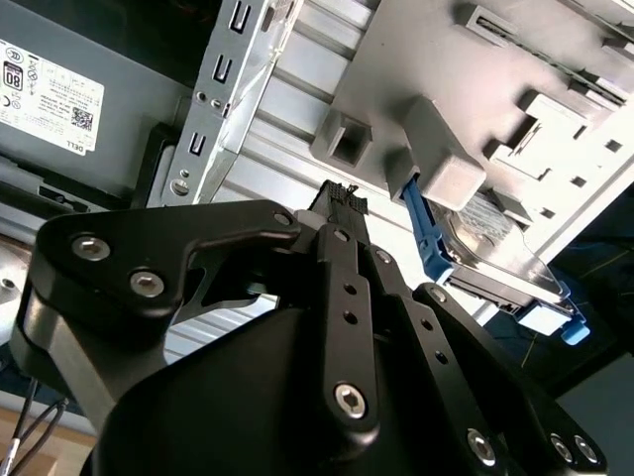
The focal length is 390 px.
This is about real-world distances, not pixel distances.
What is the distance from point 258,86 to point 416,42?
0.131 metres

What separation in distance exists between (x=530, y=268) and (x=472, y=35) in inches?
7.19

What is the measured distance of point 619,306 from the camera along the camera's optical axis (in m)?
1.474

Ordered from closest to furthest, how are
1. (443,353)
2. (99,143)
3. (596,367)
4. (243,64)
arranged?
(443,353) < (243,64) < (99,143) < (596,367)

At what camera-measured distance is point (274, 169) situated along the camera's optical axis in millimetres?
378

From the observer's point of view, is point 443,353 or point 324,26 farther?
point 324,26

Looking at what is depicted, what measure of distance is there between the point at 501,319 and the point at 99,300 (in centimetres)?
167.4

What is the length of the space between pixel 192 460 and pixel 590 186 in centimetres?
43.0

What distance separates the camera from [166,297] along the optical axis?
0.233ft

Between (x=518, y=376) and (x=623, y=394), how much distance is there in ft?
6.311

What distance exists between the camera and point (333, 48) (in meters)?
0.317

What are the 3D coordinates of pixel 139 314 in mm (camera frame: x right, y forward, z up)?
(-30, 66, -13)

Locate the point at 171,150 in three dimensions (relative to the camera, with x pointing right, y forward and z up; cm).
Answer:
(-7.0, 19.1, 4.2)

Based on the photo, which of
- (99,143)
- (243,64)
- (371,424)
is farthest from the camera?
(99,143)

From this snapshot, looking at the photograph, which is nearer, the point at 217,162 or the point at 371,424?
the point at 371,424

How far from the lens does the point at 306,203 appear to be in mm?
397

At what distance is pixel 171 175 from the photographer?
0.643 feet

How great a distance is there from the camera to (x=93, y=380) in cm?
6.5

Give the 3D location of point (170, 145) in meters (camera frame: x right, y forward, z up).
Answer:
(-0.070, 0.190, 0.044)

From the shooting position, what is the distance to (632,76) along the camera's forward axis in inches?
12.07

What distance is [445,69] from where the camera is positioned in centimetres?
31.6

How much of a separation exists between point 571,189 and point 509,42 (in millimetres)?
168

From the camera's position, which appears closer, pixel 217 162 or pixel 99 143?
pixel 99 143
